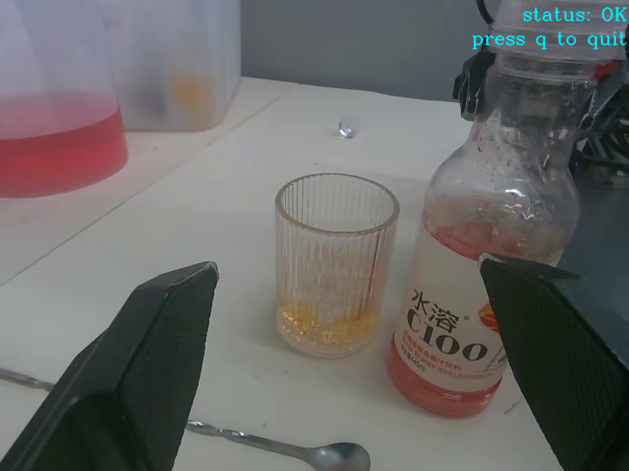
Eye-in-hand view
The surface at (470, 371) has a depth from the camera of 19.1 cm.
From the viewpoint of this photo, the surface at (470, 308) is 17.1 cm away.
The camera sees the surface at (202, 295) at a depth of 8.9 cm.
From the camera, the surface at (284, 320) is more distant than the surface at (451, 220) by 7.9 cm.
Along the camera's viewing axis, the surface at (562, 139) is 14.3 cm out.
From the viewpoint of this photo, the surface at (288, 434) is 20.0 cm away.
